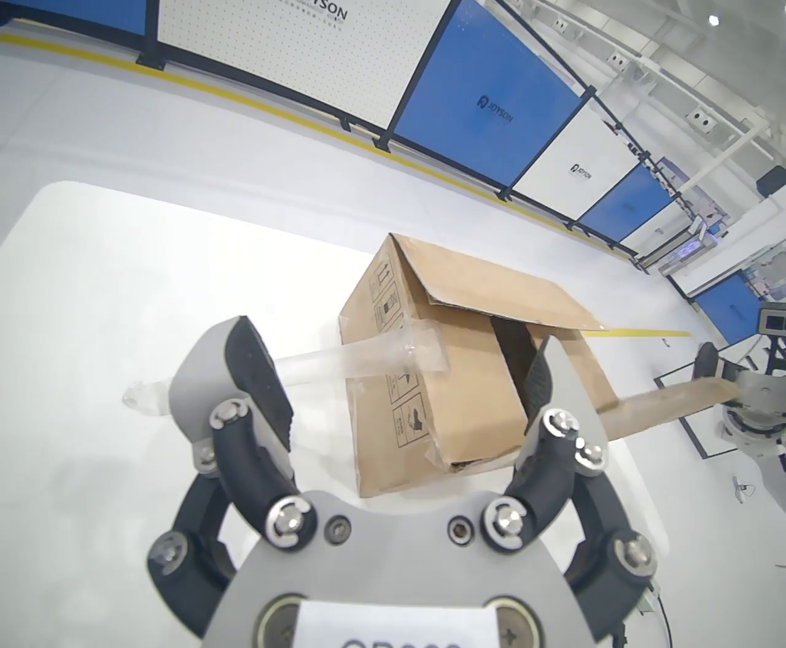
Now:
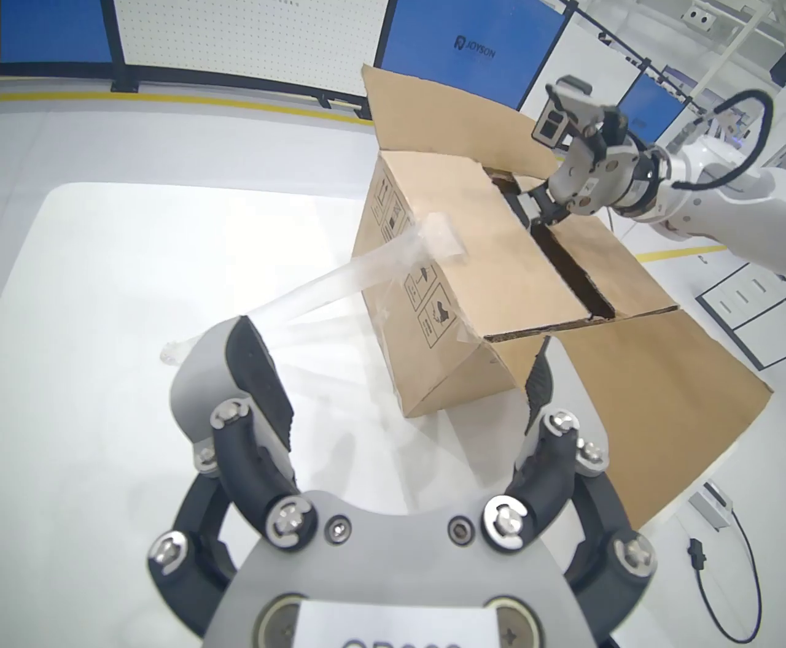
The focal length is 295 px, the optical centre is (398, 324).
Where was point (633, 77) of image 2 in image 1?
[631, 166]
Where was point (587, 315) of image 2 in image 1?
hidden
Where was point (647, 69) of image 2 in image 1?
[645, 160]
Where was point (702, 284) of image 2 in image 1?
[662, 367]
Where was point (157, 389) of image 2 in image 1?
[112, 432]
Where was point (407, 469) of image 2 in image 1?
hidden
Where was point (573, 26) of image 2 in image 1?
[587, 109]
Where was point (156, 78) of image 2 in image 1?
[185, 61]
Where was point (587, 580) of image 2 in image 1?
on the gripper
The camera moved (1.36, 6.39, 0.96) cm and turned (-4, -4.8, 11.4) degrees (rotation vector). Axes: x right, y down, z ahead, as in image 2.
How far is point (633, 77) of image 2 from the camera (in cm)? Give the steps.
In image 1: (631, 166)
Lens distortion: too large to triangulate
Depth ≈ 251.0 cm
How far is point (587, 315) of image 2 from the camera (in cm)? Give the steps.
In image 1: hidden, so can't triangulate
Depth ≈ 24.2 cm
